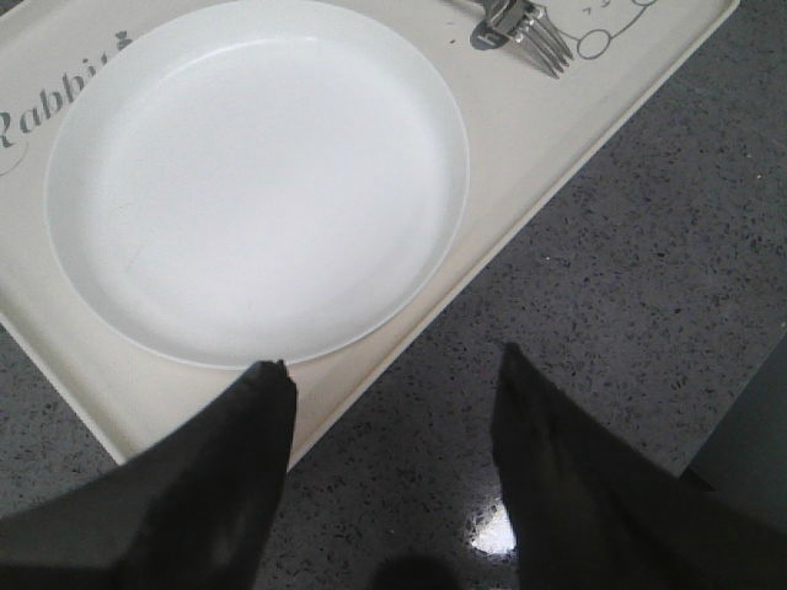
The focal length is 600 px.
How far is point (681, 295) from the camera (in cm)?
26.1
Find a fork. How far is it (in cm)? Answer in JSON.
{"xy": [523, 21], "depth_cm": 30.6}
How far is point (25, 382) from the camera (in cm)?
25.0
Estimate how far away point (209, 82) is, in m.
0.30
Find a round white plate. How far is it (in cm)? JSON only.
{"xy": [258, 172], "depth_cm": 28.2}
